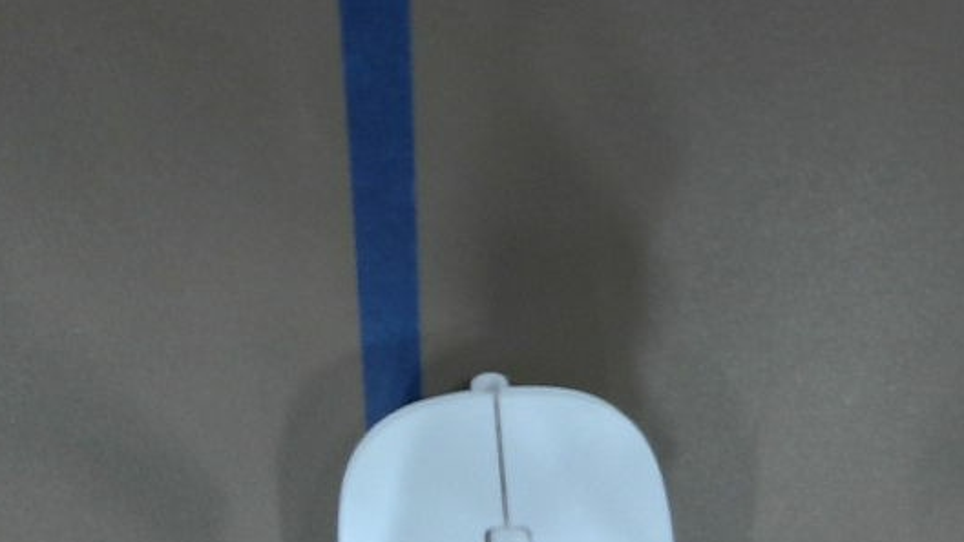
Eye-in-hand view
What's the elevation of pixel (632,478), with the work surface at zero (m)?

It's 0.016 metres up.

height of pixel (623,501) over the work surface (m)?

It's 0.017 metres up.

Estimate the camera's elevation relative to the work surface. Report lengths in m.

It's 0.125 metres up.

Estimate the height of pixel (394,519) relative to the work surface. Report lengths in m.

It's 0.017 metres up.

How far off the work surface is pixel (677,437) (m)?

It's 0.000 metres up.

